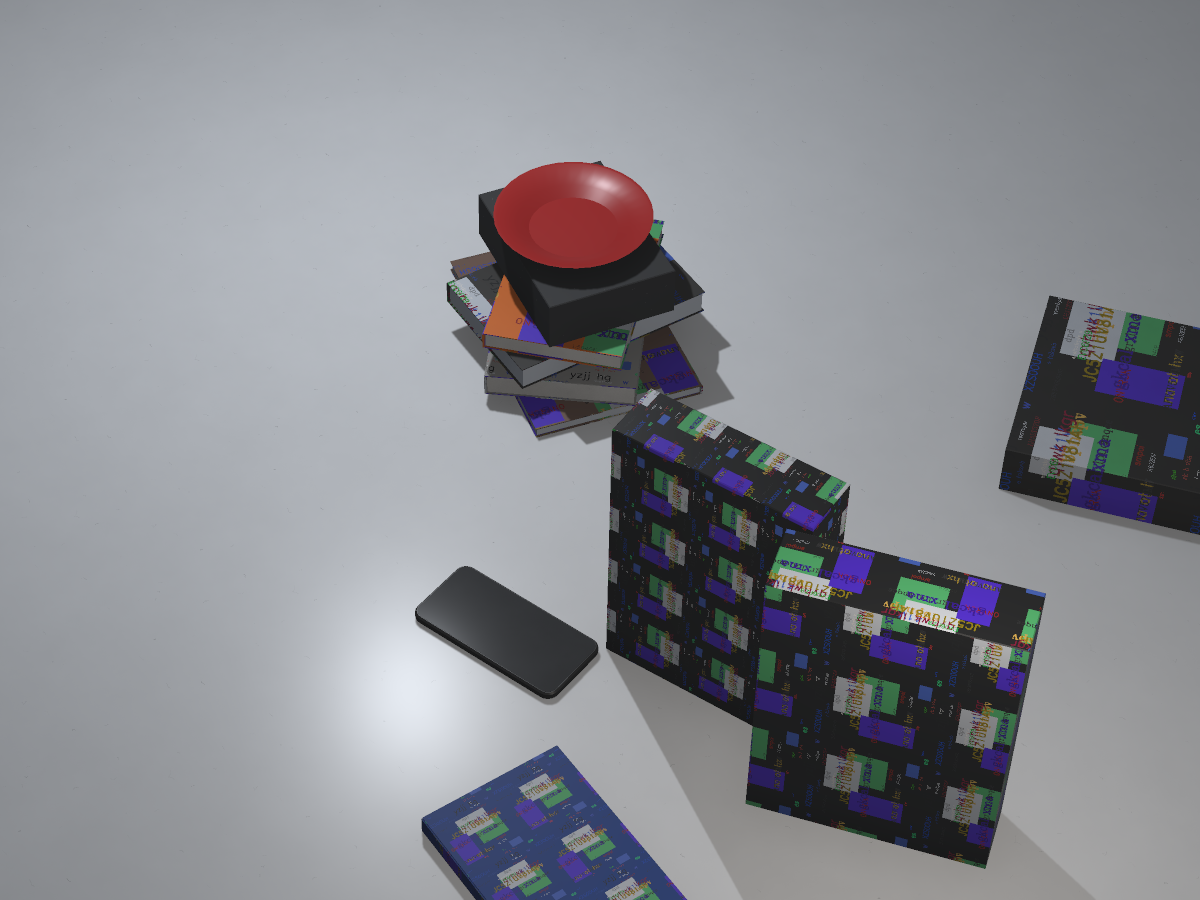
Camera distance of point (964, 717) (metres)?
Its depth is about 2.01 m.
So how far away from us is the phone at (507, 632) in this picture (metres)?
Around 2.28 m.
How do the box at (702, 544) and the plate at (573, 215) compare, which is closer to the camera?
The box, by the look of it.
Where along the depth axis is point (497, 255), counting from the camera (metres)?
2.48 m, roughly.
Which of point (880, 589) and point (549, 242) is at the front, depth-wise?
Point (880, 589) is in front.
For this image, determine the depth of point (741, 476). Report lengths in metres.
It's 2.05 m away.
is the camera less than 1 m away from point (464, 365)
no
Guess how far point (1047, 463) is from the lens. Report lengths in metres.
The depth is 2.37 m.
